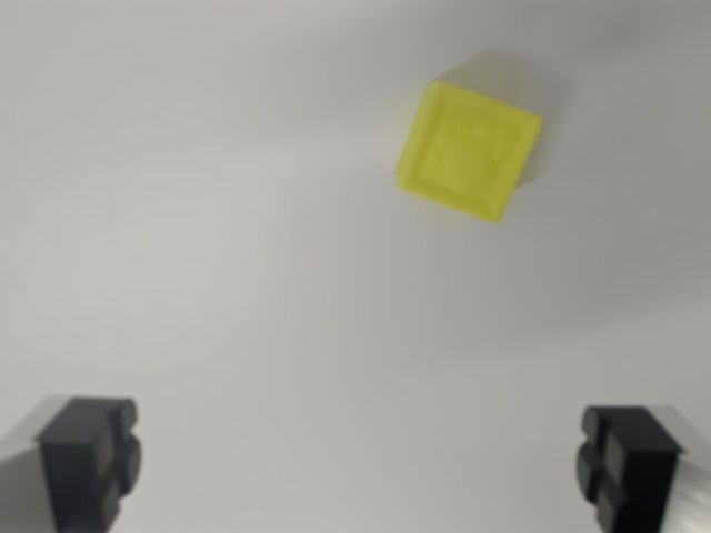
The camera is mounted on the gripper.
Find the depth of the yellow cube at pixel column 469, row 152.
(A) 0.192 m
(B) 0.271 m
(B)
Is distance camera to the spot at column 681, row 267 smaller than 0.83 m?
(A) No
(B) Yes
(B)
What distance is there between the spot at column 24, row 264 and the yellow cube at pixel column 469, row 152?
(A) 0.145 m
(B) 0.270 m
(C) 0.077 m
(D) 0.504 m
(B)
depth check: the spot at column 148, row 502 vs the spot at column 636, row 158, which is farther
(A) the spot at column 148, row 502
(B) the spot at column 636, row 158
(A)
Checking: how far is the spot at column 214, row 201 from my camera right now?
(A) 0.597 m
(B) 0.331 m
(B)
What distance separates the spot at column 24, row 264 from the camera?
(A) 0.342 m
(B) 1.153 m
(C) 0.769 m
(D) 0.512 m
(A)
